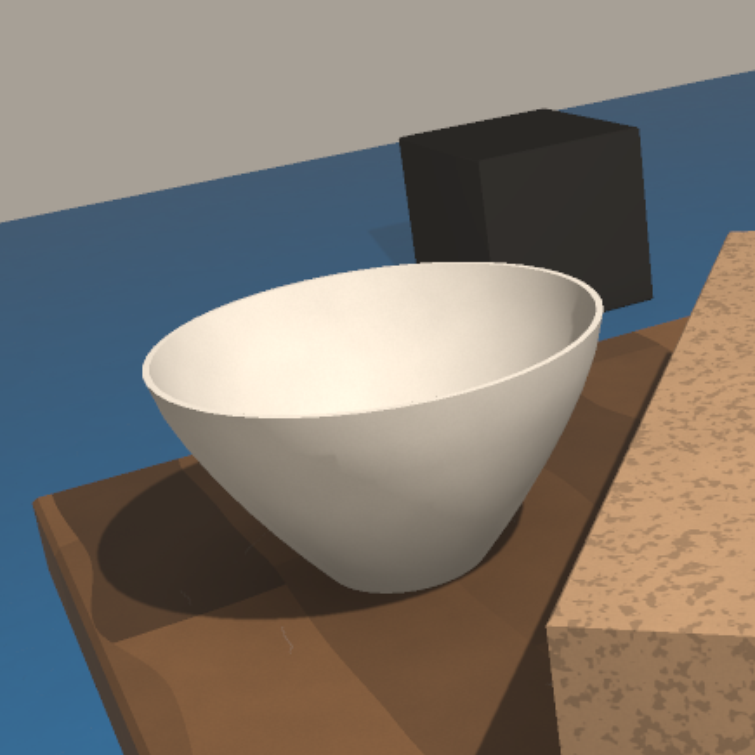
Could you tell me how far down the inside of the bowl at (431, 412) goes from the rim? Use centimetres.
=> 6.2
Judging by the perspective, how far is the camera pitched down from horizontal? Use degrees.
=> 20
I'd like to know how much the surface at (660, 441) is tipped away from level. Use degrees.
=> 0
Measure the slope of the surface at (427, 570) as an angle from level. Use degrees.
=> 53
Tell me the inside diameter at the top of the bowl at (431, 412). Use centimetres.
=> 12.1
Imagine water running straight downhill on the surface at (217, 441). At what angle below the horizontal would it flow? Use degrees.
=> 72
